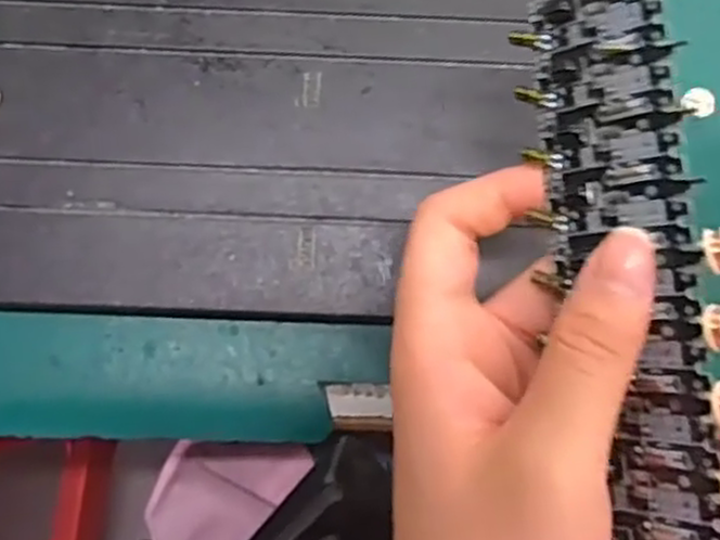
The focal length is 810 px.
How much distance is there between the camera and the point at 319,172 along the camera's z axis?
24.8cm

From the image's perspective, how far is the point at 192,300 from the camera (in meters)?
0.241

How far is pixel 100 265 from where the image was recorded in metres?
0.242

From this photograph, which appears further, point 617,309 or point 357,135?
point 357,135

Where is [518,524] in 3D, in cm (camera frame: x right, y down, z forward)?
(3.2, 4.9, 17.1)

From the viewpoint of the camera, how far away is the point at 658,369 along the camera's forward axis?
18.6 centimetres

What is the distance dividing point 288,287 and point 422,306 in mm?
56

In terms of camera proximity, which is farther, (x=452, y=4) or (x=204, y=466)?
(x=204, y=466)

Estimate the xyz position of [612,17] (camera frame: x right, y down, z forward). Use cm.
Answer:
(6.2, -6.2, 19.1)

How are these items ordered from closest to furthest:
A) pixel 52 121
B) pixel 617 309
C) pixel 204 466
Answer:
1. pixel 617 309
2. pixel 52 121
3. pixel 204 466

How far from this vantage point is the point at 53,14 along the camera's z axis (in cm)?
24.9

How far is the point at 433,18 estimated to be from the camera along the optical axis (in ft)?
0.831

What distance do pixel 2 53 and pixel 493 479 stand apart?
195 mm

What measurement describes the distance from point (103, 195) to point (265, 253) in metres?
0.053

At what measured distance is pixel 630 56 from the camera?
0.188 metres

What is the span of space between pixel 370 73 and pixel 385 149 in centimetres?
2.5

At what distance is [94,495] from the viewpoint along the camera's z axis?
82.1 centimetres

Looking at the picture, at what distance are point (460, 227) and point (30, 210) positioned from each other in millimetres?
130

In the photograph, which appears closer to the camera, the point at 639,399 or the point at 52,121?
the point at 639,399

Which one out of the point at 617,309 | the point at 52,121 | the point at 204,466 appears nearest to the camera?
the point at 617,309

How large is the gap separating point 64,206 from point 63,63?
1.83 inches

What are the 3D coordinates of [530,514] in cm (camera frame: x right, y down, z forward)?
(3.4, 4.8, 17.1)

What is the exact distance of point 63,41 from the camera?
0.816ft
